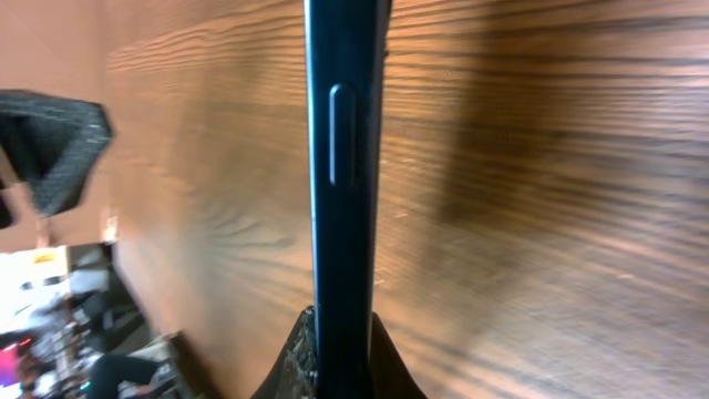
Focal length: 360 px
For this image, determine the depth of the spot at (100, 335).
118.4 in
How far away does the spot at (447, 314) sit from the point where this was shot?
6.5 in
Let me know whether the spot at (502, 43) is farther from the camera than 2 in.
yes
